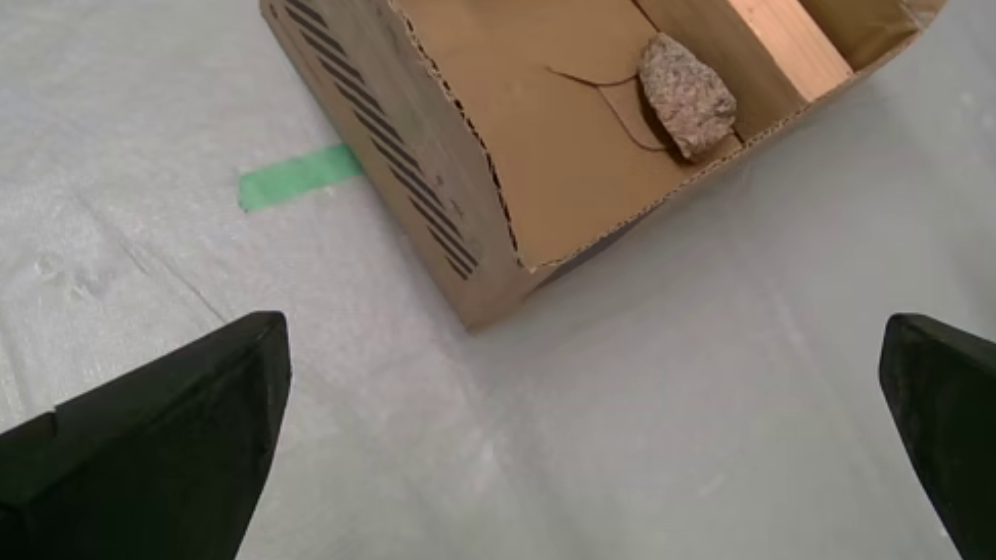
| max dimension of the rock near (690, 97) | 7 centimeters |
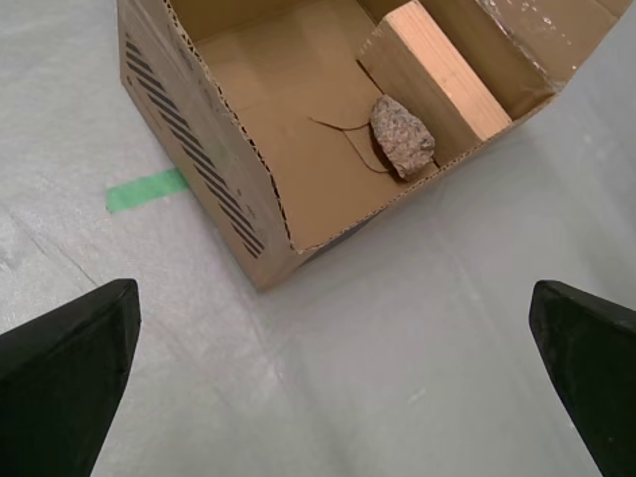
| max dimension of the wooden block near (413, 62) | 12 centimeters |
